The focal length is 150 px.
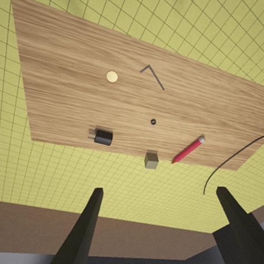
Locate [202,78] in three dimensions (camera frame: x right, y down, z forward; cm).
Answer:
(15.6, -11.8, 30.8)

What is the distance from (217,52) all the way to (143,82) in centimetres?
15.9

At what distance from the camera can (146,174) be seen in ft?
1.640

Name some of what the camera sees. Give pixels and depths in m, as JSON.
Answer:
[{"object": "charger", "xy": [102, 137], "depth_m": 0.359}, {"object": "coin", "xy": [111, 76], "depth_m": 0.300}, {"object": "block", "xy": [151, 160], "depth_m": 0.411}, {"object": "nut", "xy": [152, 123], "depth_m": 0.370}, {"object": "hex key", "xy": [154, 74], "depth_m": 0.298}, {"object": "marker", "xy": [189, 150], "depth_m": 0.417}]

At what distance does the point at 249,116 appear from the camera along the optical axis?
0.372m

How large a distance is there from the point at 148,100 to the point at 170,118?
0.258 feet

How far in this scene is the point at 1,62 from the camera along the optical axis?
285 millimetres

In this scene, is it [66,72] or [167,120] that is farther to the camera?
[167,120]

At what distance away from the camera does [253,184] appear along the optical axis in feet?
1.887

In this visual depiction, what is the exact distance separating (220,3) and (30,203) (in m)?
0.775

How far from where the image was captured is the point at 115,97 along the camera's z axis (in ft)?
1.080

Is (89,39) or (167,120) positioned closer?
(89,39)

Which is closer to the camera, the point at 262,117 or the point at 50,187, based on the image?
the point at 262,117

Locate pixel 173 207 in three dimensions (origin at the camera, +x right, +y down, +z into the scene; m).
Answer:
(0.193, 0.340, 0.647)

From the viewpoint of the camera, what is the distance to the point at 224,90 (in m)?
0.325

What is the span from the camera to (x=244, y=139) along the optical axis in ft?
1.382

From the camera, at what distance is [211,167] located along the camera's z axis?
49.0 centimetres

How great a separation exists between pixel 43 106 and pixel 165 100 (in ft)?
0.901
